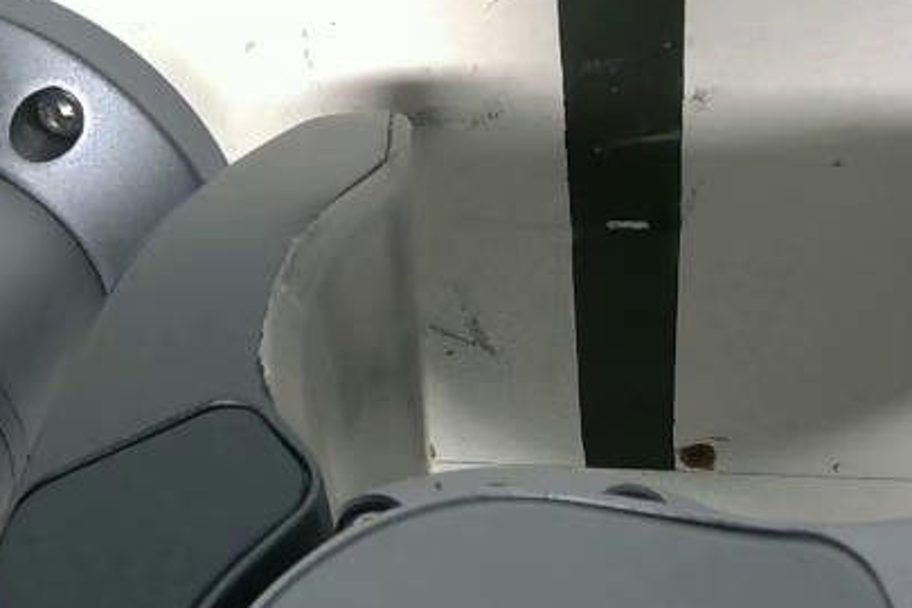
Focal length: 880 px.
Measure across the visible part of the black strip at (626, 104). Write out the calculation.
True size ~ 1.9 cm
Edge pixels: (566, 104), (681, 104)
Size in the image = 681 - 566 = 115 px
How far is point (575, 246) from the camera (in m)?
0.169
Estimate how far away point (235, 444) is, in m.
0.071
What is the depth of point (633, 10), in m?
0.141
